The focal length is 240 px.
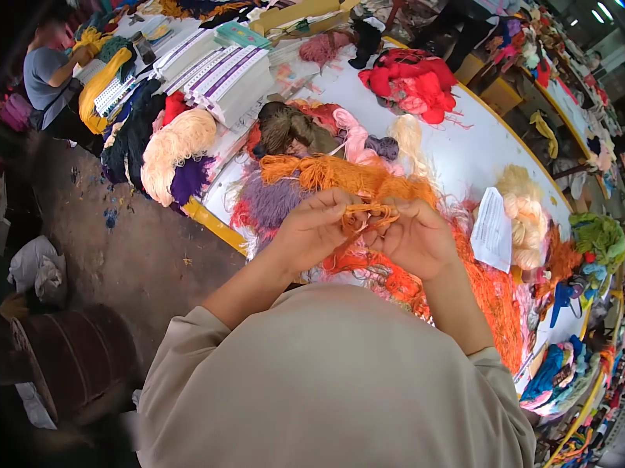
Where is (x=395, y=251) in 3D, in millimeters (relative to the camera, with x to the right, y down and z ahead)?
(111, 23, 310)

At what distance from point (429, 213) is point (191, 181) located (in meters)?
0.70

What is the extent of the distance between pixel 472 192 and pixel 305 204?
806mm

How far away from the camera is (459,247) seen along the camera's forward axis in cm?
69.3

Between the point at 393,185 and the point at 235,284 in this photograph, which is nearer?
the point at 235,284

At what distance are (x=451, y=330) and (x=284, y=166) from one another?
0.54m

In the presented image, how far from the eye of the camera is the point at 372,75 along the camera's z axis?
0.77m

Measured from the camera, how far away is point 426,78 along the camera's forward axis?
727 mm

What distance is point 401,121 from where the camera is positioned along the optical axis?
795 millimetres

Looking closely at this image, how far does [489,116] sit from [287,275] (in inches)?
48.41

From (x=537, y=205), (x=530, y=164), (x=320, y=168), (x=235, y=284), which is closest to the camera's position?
(x=235, y=284)

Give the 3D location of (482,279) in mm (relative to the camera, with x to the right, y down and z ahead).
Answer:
(600, 164, 691)

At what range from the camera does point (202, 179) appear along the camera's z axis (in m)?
0.73

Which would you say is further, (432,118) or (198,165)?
(432,118)

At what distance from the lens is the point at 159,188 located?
0.69m

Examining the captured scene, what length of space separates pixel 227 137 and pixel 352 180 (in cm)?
46.9

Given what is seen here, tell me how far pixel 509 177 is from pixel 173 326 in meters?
1.26

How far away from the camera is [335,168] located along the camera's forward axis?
580 millimetres

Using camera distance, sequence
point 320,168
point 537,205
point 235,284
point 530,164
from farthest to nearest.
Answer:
point 530,164, point 537,205, point 320,168, point 235,284

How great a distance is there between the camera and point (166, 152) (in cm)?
65.8

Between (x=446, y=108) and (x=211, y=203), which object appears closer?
(x=211, y=203)

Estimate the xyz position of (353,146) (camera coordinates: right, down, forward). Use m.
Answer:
(0.109, -0.239, 0.617)

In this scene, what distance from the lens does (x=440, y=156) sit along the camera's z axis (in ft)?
2.62
